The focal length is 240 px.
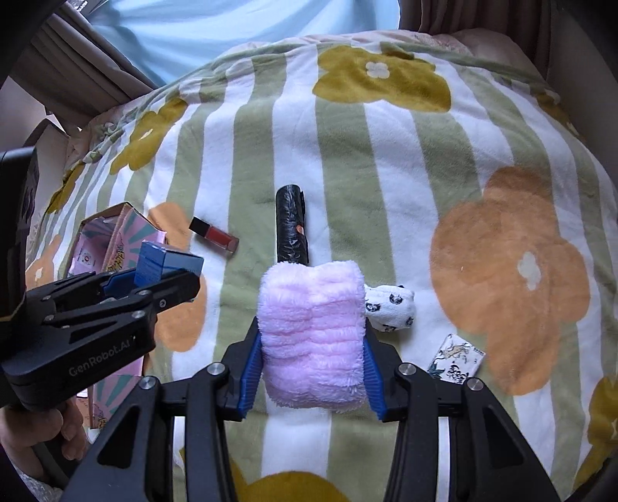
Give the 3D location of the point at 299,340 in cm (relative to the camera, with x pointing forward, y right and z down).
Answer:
(9.9, -0.4, 3.4)

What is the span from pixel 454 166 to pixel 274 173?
239mm

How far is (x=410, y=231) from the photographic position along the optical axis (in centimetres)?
24.9

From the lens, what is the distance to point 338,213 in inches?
10.71

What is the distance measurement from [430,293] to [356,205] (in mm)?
130

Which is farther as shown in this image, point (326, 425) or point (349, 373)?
point (326, 425)

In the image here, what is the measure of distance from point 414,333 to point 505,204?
0.201 meters

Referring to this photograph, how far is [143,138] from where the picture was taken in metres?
0.423

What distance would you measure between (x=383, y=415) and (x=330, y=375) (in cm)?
3.3

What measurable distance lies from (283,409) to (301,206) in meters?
0.230

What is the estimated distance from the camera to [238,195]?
316 millimetres

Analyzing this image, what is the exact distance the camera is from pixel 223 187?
0.326 meters

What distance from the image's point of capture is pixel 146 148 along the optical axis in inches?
15.26

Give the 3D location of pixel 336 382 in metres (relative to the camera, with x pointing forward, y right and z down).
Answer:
(0.091, 0.012, 0.051)

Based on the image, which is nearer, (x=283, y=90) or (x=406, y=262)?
(x=406, y=262)

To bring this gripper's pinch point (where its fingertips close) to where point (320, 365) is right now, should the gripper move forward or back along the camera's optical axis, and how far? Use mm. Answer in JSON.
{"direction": "back", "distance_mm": 35}

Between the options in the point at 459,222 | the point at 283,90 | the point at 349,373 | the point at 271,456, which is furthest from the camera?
the point at 283,90

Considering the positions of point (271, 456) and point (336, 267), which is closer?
point (336, 267)

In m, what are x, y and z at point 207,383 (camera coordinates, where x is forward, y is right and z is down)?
(0.067, -0.034, 0.041)

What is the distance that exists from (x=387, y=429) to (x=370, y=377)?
0.550 feet

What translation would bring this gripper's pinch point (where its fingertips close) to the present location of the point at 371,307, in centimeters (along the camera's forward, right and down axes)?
(7.6, 5.5, 0.5)

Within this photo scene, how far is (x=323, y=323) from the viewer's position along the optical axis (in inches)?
3.98

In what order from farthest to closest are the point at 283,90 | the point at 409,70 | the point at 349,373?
the point at 283,90 > the point at 409,70 > the point at 349,373

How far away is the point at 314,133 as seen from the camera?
29.1 centimetres

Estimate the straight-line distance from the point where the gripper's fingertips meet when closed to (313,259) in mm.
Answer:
145

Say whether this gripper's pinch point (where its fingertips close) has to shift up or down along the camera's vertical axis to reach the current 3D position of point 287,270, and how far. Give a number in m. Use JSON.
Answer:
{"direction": "up", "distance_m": 0.033}

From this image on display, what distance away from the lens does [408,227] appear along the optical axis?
0.820 ft
